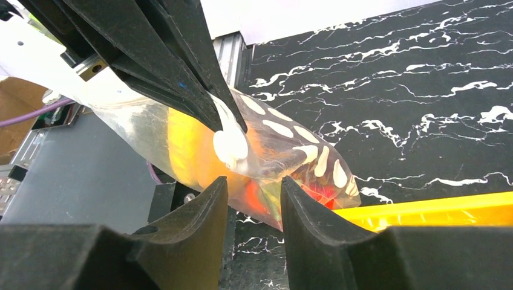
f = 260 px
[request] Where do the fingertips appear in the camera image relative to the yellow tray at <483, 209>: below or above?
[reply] above
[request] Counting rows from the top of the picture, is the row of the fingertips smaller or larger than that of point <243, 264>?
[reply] smaller
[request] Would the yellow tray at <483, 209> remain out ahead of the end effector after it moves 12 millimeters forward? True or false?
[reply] true
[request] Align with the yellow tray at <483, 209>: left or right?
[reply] right
